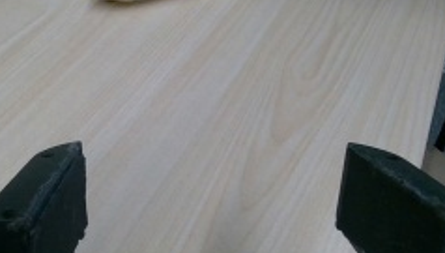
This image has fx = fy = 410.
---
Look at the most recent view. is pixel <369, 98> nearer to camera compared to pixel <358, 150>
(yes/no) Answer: no
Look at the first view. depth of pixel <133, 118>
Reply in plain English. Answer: I'd estimate 20.2 cm.
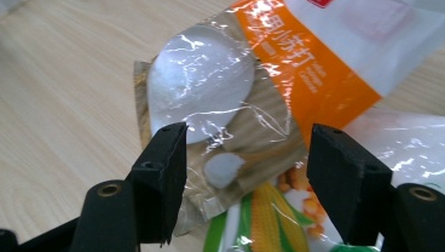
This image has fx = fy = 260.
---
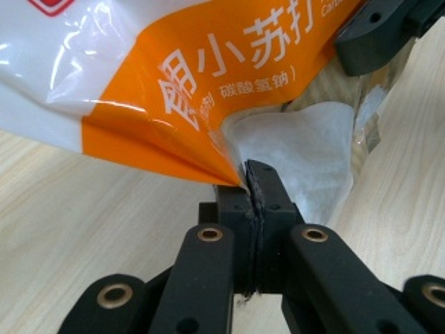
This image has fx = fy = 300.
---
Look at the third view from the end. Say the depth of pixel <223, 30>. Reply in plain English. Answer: Close to 25.5 cm.
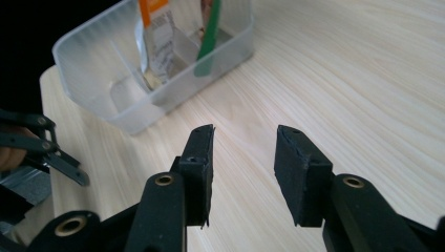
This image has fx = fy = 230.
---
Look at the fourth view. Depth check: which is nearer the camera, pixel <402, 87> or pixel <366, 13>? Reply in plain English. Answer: Pixel <402, 87>, by the look of it.
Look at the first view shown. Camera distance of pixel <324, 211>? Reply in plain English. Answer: Pixel <324, 211> sits about 18.8 cm away.
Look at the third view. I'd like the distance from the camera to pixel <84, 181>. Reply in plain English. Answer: Its depth is about 18.0 cm.
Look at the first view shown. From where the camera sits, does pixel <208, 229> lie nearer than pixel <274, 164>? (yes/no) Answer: yes
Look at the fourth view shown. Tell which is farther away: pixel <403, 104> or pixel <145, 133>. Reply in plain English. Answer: Pixel <145, 133> is farther.
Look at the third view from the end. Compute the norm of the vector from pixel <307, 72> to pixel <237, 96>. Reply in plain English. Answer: I'd say 4.2 cm.
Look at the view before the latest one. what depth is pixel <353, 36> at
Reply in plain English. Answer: The camera is 8.9 cm from pixel <353, 36>.
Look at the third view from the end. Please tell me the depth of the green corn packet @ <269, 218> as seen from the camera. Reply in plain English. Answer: Its depth is about 13.0 cm.
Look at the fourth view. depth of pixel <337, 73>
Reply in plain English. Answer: Its depth is about 27.6 cm.
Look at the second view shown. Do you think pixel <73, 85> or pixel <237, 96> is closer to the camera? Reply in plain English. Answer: Looks like pixel <237, 96>.
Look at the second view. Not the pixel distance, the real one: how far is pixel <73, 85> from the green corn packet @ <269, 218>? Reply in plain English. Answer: approx 20.9 cm
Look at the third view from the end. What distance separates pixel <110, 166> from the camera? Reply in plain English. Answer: About 19.5 cm.
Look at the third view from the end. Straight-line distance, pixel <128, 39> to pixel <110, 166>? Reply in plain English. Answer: 13.0 cm or so.
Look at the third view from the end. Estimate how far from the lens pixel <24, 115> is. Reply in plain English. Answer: Somewhere near 22.8 cm.
